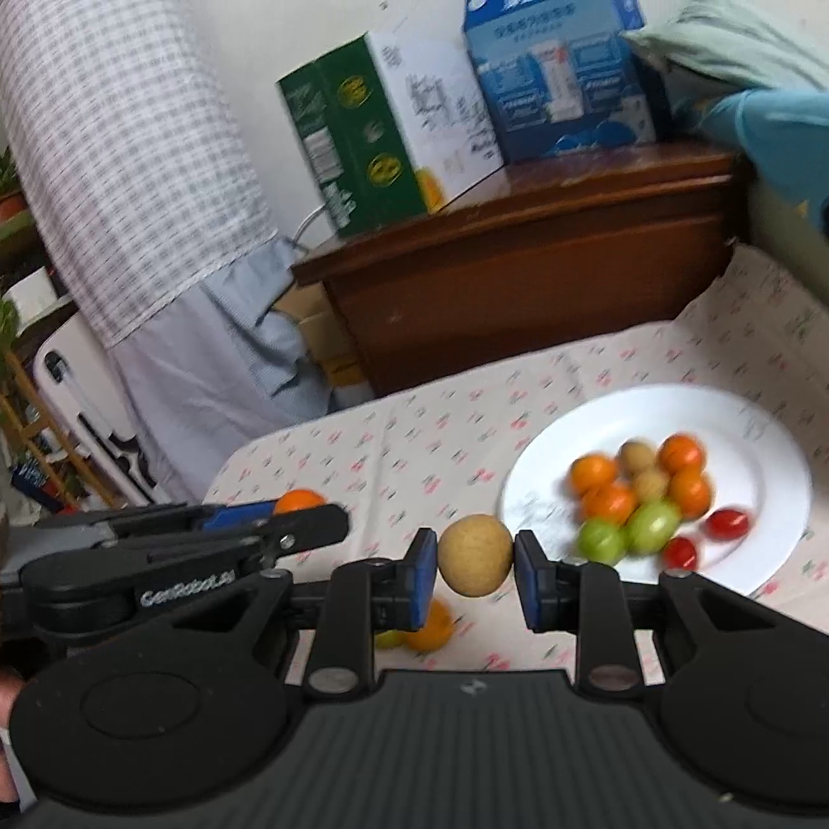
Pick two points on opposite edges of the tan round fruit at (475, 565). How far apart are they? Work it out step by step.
True size ≈ 2.6 cm
Edge pixels: (475, 514), (475, 597)
Apparent size = 597 - 514 = 83 px
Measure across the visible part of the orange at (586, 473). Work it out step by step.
True size ≈ 3.2 cm
Edge pixels: (570, 481), (615, 461)
Apparent size = √((615 - 570)² + (481 - 461)²) = 49 px
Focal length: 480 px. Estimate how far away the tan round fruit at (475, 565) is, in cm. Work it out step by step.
Distance = focal length · true size / apparent size = 480 · 2.6 / 83 = 15.0 cm
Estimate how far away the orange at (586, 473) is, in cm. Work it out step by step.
Distance = focal length · true size / apparent size = 480 · 3.2 / 49 = 31.3 cm
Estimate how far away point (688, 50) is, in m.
0.34
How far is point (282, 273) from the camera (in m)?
0.73
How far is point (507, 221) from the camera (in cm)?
41.2
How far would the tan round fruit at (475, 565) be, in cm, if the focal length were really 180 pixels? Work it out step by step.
Distance = focal length · true size / apparent size = 180 · 2.6 / 83 = 5.6 cm
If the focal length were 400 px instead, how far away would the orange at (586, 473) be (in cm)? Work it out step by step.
Distance = focal length · true size / apparent size = 400 · 3.2 / 49 = 26.1 cm
